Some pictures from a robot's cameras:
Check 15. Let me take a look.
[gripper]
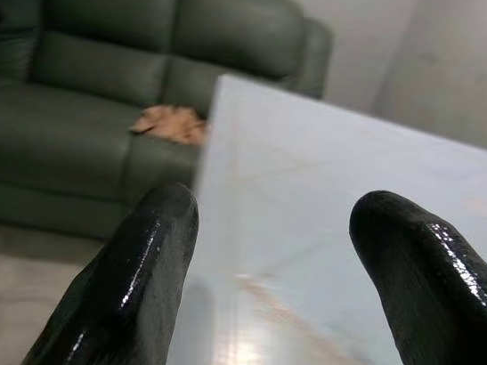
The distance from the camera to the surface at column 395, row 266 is 81 mm.
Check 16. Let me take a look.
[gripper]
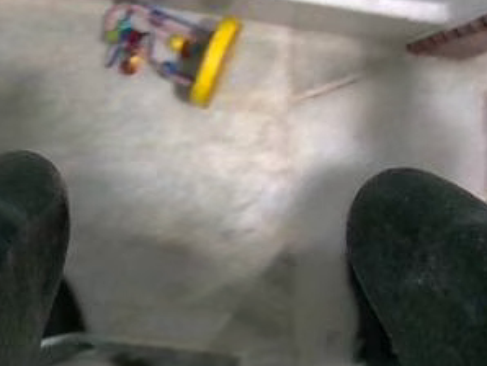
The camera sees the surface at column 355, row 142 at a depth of 687 mm.
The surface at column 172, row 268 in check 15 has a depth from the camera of 77 mm.
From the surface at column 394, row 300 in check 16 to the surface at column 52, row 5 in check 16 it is 571 mm.
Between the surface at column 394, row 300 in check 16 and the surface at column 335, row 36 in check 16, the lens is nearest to the surface at column 394, row 300 in check 16.
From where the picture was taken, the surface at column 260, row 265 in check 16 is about 665 mm away.
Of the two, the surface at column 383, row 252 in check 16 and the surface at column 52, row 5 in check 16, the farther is the surface at column 52, row 5 in check 16.
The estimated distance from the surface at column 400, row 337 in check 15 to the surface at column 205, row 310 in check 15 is 152 mm.
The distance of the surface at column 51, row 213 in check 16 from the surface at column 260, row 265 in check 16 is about 581 mm.
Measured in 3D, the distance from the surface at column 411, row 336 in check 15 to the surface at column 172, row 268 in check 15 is 51 mm.
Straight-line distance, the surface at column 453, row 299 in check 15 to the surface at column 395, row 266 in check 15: 19 mm.
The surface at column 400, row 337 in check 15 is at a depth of 79 mm.
